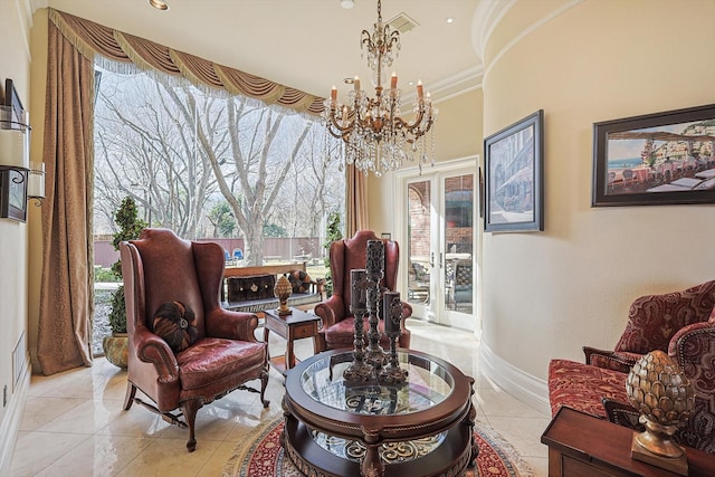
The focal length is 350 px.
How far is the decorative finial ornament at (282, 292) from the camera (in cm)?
331.8
